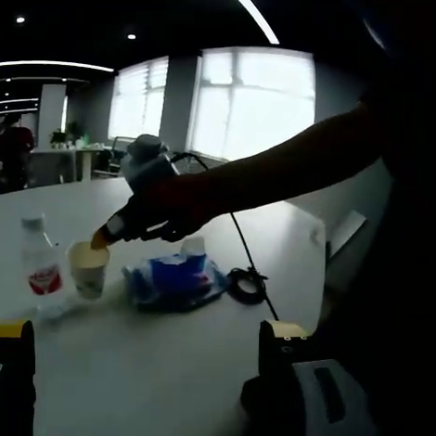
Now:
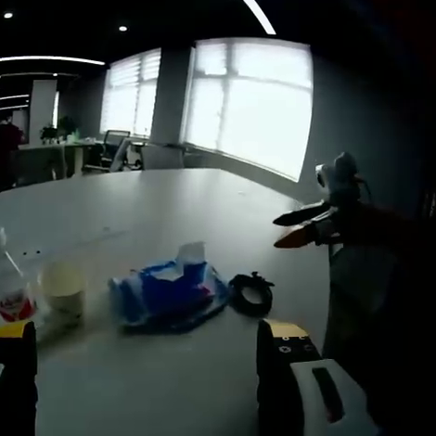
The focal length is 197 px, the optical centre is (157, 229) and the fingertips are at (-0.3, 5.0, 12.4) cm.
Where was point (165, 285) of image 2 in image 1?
[172, 270]
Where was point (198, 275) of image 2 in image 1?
[199, 265]
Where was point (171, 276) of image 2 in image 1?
[176, 262]
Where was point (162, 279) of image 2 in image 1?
[169, 264]
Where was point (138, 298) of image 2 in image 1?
[149, 281]
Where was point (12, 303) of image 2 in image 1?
[44, 276]
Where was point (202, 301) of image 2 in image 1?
[202, 289]
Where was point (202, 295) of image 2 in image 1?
[202, 283]
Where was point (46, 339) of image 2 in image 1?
[67, 313]
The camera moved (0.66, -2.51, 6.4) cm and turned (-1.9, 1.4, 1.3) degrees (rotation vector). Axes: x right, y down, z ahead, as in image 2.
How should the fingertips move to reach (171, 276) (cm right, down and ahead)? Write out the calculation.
Same point in image 1: (176, 262)
Lens distortion: too large to triangulate
Depth ≈ 30.8 cm
Right of the camera ≈ 2.1 cm
Down from the camera ≈ 7.5 cm
From the fingertips = (right, down, depth) - fingertips = (2.1, 7.5, 30.8) - (-0.3, 5.0, 12.4) = (2.4, 2.5, 18.4) cm
Would the fingertips close on that exact spot? no
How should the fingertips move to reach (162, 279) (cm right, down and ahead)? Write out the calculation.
Same point in image 1: (169, 264)
Lens distortion: small
Without the rotation = (169, 264) rotated by (1.9, -1.4, -1.3) degrees = (165, 257)
Parallax in y = 257 - 279 = -22 px
Pixels from centre = 257 - 229 = 28 px
Depth = (focal length * move down - pixels from centre * move ahead) / parallax = (197 * (-2.51) - 28 * 6.4) / (-22) = (-494.47 - 179.2) / (-22) = -673.67 / (-22) = 30.6 cm
Right of the camera = (x - centre x) * depth / focal length = (162 - 157) * 30.6 / 197 = 0.8 cm
Down from the camera = (y - centre y) * depth / focal length = (279 - 229) * 30.6 / 197 = 7.8 cm
From the fingertips = (right, down, depth) - fingertips = (0.8, 7.8, 30.6) - (-0.3, 5.0, 12.4) = (1.1, 2.8, 18.2) cm
Would the fingertips close on that exact spot? no
